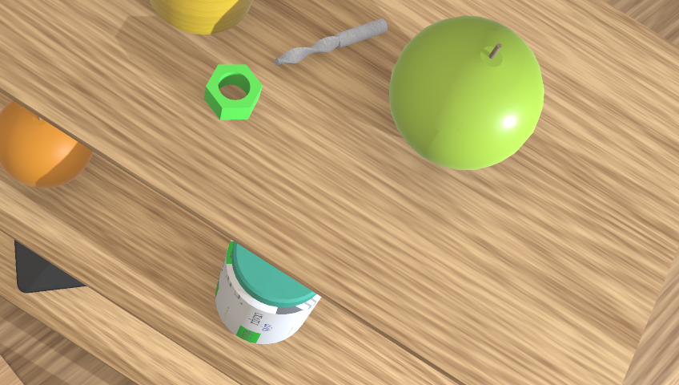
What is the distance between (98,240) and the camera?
70.4 cm

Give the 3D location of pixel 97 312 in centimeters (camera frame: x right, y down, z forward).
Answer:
(-26.3, 13.0, 95.3)

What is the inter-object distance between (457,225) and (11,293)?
63.4 cm

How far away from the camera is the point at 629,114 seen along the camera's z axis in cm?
52.3

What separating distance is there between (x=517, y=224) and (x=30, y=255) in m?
0.64

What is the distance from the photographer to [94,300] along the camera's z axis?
95.7 cm

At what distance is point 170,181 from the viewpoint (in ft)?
1.46

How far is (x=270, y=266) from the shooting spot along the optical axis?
1.980 ft

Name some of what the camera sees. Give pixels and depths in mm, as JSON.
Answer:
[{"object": "nut", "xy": [236, 79], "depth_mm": 467}]

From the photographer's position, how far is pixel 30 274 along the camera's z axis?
945 mm

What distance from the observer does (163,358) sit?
94.9cm

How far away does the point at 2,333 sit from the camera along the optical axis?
92.9 centimetres

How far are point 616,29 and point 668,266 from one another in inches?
6.08

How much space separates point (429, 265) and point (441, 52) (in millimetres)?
110

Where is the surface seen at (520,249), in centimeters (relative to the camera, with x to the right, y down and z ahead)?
(9.7, 3.1, 47.2)

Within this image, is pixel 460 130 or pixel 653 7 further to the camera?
pixel 653 7

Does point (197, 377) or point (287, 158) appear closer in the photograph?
point (287, 158)

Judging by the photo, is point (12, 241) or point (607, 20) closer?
point (607, 20)
